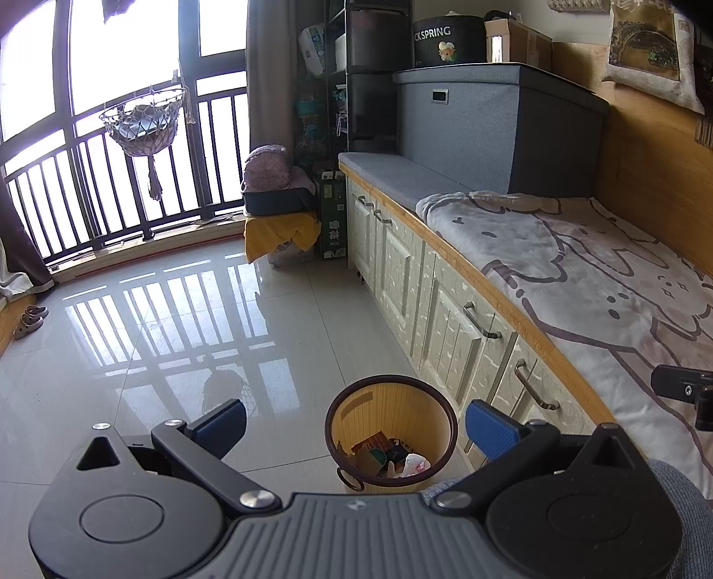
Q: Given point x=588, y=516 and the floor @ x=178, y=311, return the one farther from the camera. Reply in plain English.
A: the floor @ x=178, y=311
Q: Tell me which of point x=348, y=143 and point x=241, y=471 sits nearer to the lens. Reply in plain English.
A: Point x=241, y=471 is closer to the camera.
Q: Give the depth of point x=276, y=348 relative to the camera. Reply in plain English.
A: I'd say 1.14 metres.
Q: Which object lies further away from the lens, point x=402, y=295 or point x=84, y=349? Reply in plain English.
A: Point x=84, y=349 is deeper.
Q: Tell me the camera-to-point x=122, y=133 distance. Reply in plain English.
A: It's about 0.90 metres away.
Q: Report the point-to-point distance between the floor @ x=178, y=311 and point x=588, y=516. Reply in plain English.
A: Around 1.53 metres, point to point.
